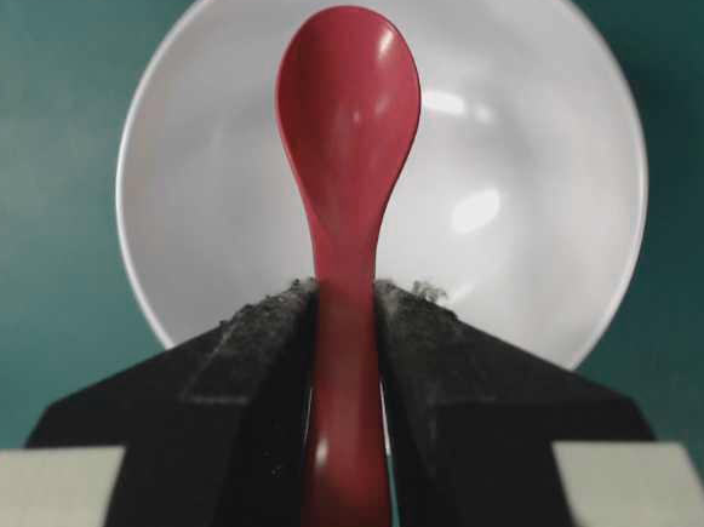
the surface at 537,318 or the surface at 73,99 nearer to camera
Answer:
The surface at 537,318 is in front.
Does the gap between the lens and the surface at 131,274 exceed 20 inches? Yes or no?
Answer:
No
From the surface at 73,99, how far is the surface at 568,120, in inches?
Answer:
roughly 7.5 inches
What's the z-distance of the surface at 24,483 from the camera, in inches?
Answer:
Estimated at 3.0 inches.
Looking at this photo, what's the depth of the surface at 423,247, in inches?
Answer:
Maybe 10.8 inches.
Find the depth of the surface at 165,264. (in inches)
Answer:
Looks like 9.7 inches.
